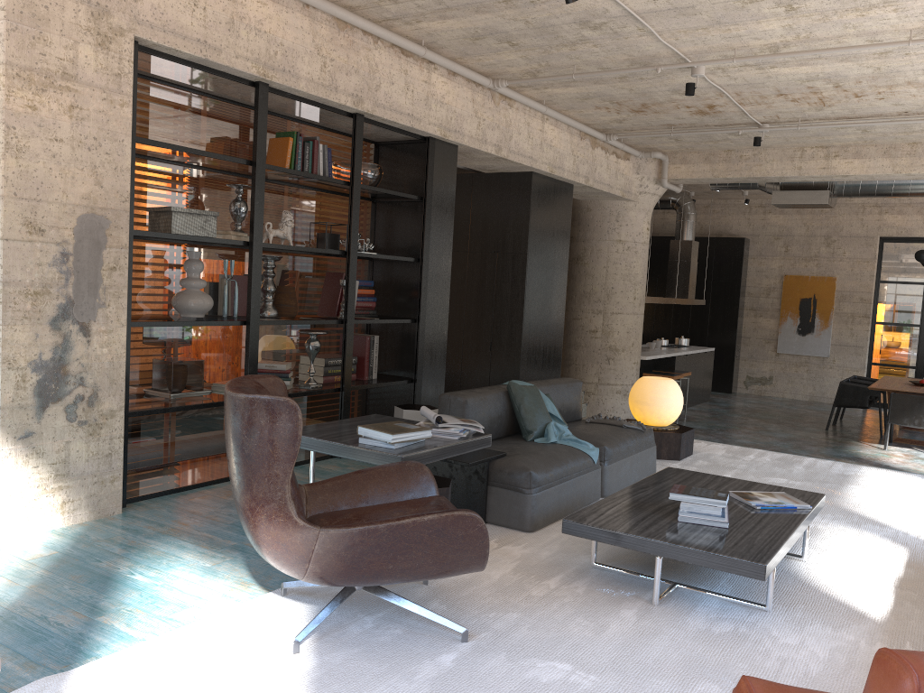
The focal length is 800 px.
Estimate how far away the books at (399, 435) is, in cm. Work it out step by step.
Edge pixels: (358, 438), (431, 431)
Physical span ≈ 36.0 cm
Span in the image = √((431 - 358)² + (438 - 431)²) = 73 px
Depth = focal length × physical span / span in the image = 800 × 36.0 / 73 = 394.5 cm
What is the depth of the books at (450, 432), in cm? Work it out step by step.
Edge pixels: (431, 432), (468, 433)
Physical span ≈ 19.6 cm
Span in the image = √((468 - 431)² + (433 - 432)²) = 37 px
Depth = focal length × physical span / span in the image = 800 × 19.6 / 37 = 423.8 cm
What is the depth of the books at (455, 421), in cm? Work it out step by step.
Edge pixels: (420, 413), (484, 432)
Physical span ≈ 36.0 cm
Span in the image = √((484 - 420)² + (432 - 413)²) = 67 px
Depth = focal length × physical span / span in the image = 800 × 36.0 / 67 = 429.9 cm
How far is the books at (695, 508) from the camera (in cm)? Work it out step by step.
Edge pixels: (669, 499), (728, 508)
Physical span ≈ 28.6 cm
Span in the image = √((728 - 669)² + (508 - 499)²) = 60 px
Depth = focal length × physical span / span in the image = 800 × 28.6 / 60 = 381.3 cm
